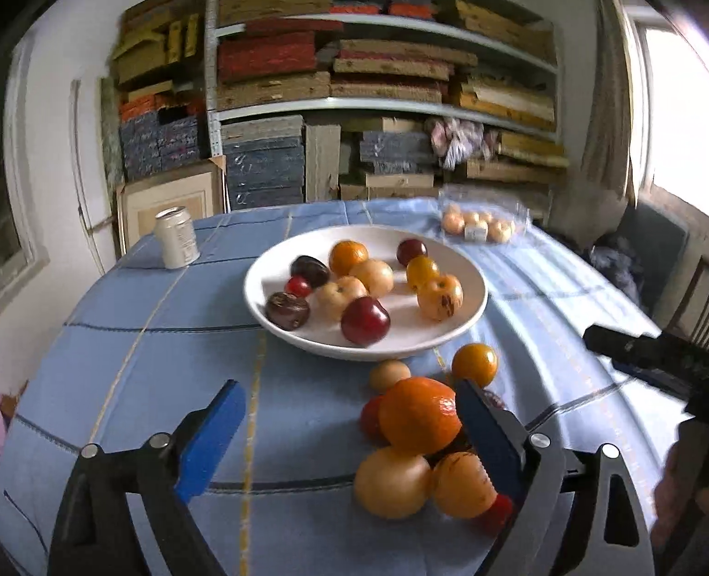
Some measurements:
<question>Point (423, 317) vs point (566, 437), which is nearer the lens?</question>
<answer>point (566, 437)</answer>
<question>So how far away from us is point (469, 158) in this picture? Give it in cm.</question>
<answer>117.3 centimetres</answer>
<question>camera to point (335, 171) longer than camera to point (510, 209)?</question>
<answer>yes</answer>
